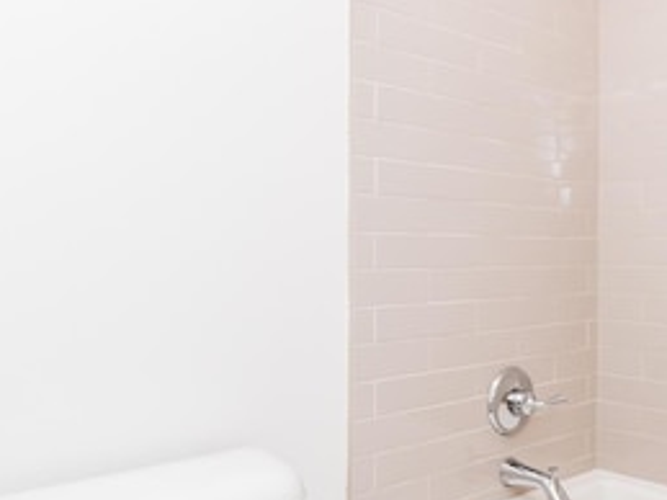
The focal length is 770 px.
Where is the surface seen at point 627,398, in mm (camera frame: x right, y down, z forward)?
(753, 379, 1917)

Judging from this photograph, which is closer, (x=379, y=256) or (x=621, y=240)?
(x=379, y=256)

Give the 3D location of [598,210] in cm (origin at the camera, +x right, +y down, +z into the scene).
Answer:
(69, -10, 197)

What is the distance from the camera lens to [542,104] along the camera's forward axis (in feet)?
6.00

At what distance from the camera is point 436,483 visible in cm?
161

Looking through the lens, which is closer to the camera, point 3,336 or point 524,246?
point 3,336

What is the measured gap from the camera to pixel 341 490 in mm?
1462

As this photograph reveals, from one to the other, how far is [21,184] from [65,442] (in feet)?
1.23

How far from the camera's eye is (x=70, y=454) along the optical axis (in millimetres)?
1152

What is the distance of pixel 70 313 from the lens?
116 cm

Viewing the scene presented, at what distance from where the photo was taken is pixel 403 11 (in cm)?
156

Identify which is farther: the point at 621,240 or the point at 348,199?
the point at 621,240

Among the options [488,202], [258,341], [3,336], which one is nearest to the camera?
[3,336]

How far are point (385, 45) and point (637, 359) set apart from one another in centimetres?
102

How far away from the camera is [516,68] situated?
1767 mm

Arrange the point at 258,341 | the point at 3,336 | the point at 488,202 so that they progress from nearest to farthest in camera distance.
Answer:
the point at 3,336, the point at 258,341, the point at 488,202

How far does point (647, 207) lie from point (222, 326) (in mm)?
1138

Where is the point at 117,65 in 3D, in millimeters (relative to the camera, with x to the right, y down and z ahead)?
(-322, -276, 1205)

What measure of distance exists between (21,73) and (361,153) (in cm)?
62

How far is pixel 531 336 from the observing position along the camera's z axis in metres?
1.81

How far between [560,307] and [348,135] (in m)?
0.75

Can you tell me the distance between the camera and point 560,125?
6.15 feet

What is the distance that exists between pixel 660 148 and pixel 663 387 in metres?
0.59
